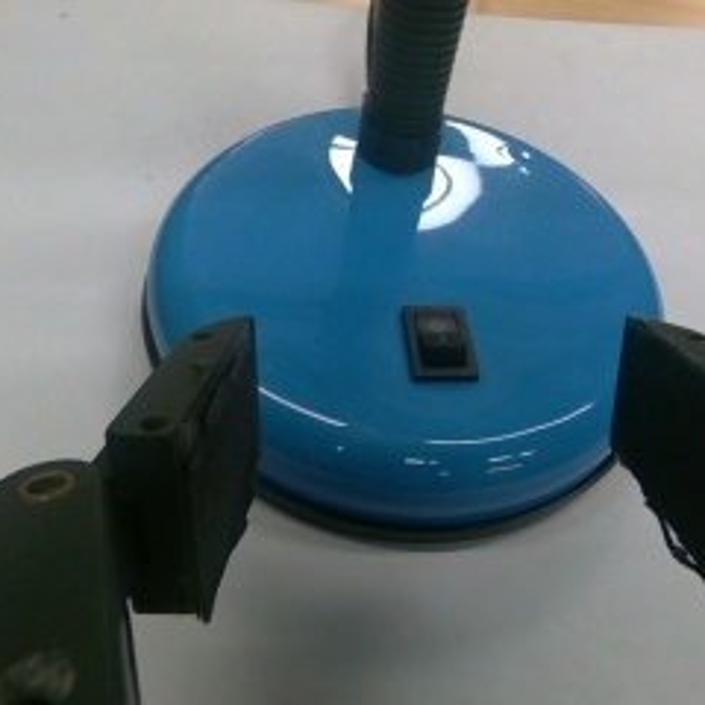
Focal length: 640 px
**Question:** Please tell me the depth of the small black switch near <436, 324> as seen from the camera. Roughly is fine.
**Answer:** 0.15 m

